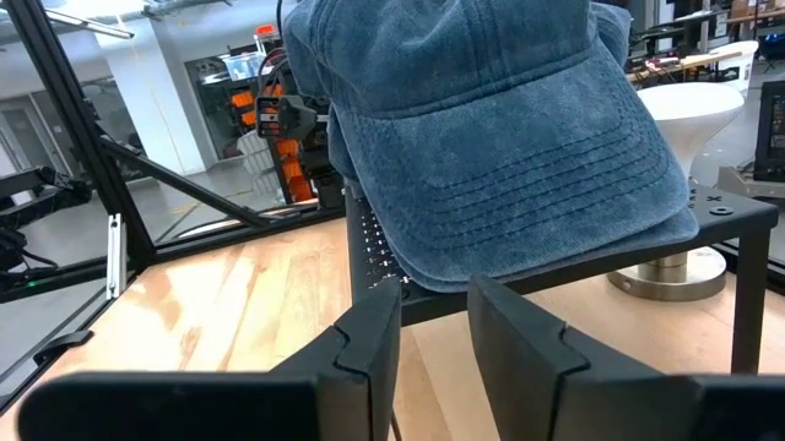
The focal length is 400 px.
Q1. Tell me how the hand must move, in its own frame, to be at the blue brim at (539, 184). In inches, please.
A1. right: 2.5, up: 0.1 and forward: 4.1

